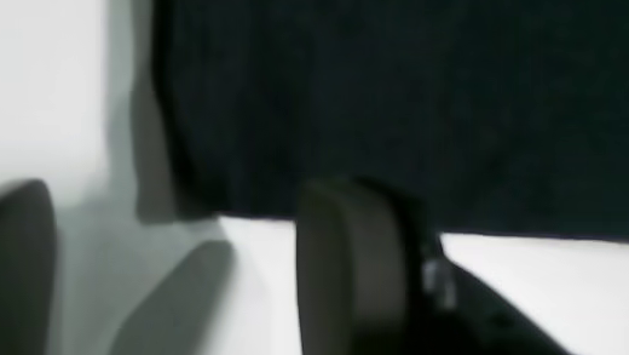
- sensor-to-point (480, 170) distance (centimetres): 17.0
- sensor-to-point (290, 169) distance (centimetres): 15.4
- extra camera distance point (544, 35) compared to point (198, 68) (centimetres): 3.4
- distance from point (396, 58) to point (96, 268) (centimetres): 8.7
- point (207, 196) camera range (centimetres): 14.6
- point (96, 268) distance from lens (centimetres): 13.9
